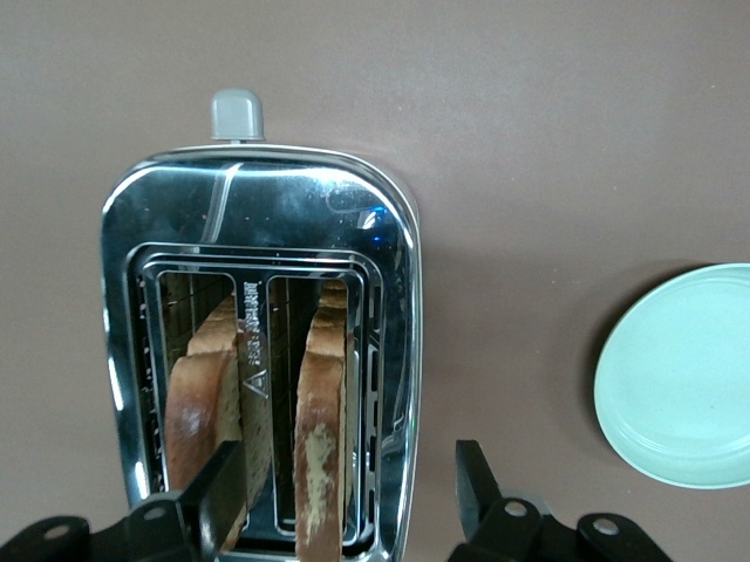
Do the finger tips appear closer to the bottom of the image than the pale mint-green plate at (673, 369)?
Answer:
yes
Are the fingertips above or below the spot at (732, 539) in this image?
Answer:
above
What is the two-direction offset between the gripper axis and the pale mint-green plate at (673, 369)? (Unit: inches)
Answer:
right 10.2 / down 1.1
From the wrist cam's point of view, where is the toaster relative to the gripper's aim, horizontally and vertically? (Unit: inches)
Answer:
left 1.8 / up 3.5
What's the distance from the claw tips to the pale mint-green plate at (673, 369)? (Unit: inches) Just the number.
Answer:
13.3
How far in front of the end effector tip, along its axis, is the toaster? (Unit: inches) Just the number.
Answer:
1.5
